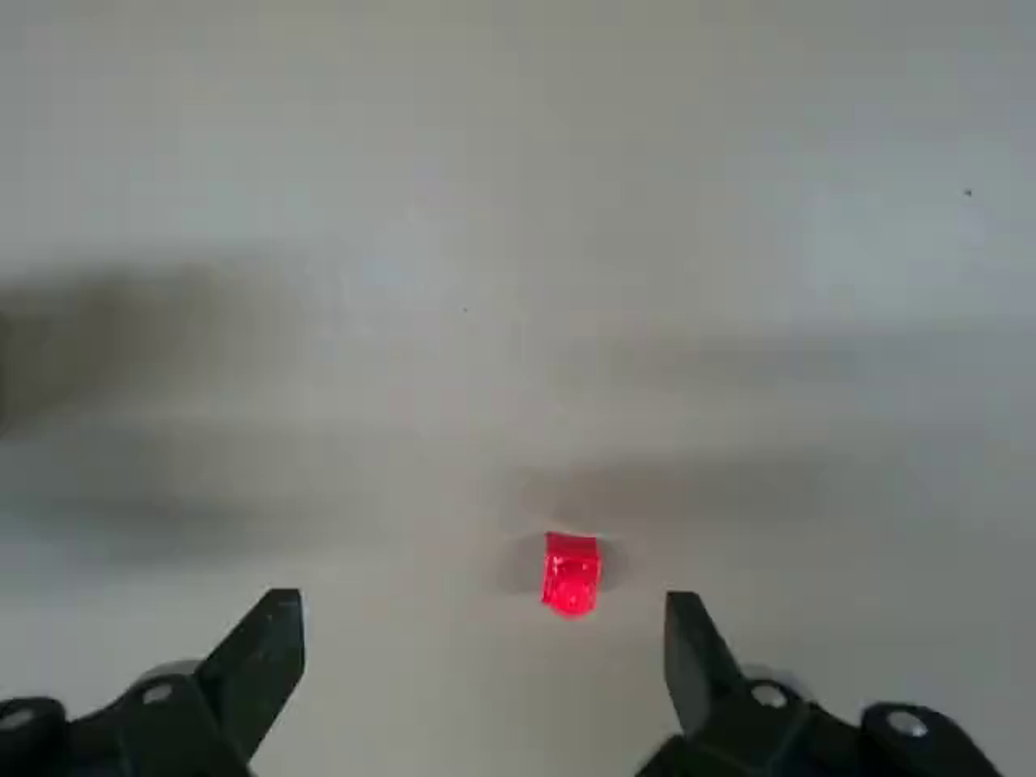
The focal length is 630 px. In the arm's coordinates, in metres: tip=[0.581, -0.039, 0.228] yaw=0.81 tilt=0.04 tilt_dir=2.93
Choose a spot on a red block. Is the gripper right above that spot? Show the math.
Red block: at (573, 557)
Going straight down, the gripper lands at: (520, 445)
Offset right in the picture ≈ 0.032 m
Offset up in the picture ≈ -0.061 m
Picture right, in the arm's axes = (cos(yaw), sin(yaw)) = (cos(0.81), sin(0.81)) = (0.689, 0.724)
Picture up, in the arm's axes = (-sin(yaw), cos(yaw)) = (-0.724, 0.689)
Move = offset right * picture right + offset up * picture up = 0.032 * (0.689, 0.724) + (-0.061) * (-0.724, 0.689) = (0.066, -0.019) m
Target = tip + move = (0.581, -0.039) + (0.066, -0.019) = (0.647, -0.058) m
Length of the move = sqrt(0.066^2 + (-0.019)^2) = 0.069 m
Lined up (within 0.02 m)? 0.069 >= 0.02, so no
